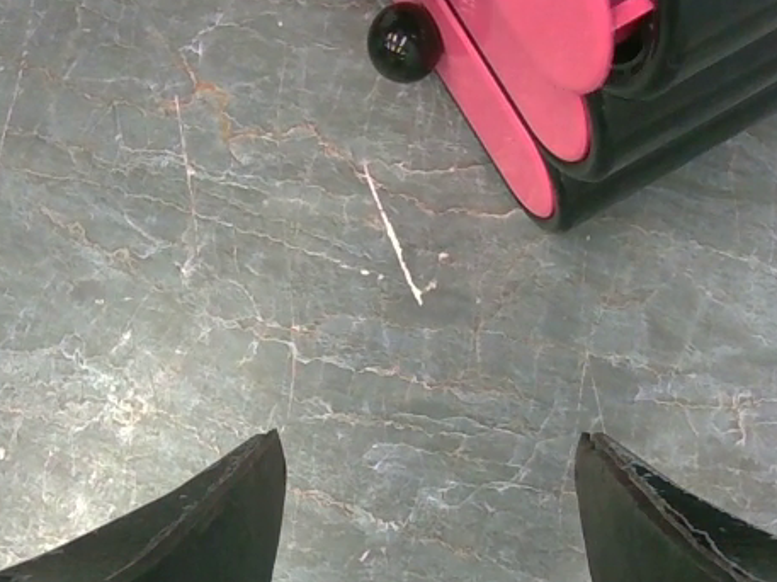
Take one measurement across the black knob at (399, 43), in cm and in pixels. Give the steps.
Physical span ~ 2.9 cm
Endpoints: (368, 43), (441, 43)
Apparent span = 441 - 368 = 73 px
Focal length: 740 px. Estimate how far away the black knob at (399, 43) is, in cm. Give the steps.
Distance = focal length * physical span / apparent span = 740 * 2.9 / 73 = 29.4 cm
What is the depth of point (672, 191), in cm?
32.7
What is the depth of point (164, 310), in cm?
31.5
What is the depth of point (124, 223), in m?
0.319
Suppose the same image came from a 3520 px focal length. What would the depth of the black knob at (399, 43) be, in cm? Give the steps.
Distance = focal length * physical span / apparent span = 3520 * 2.9 / 73 = 139.8 cm
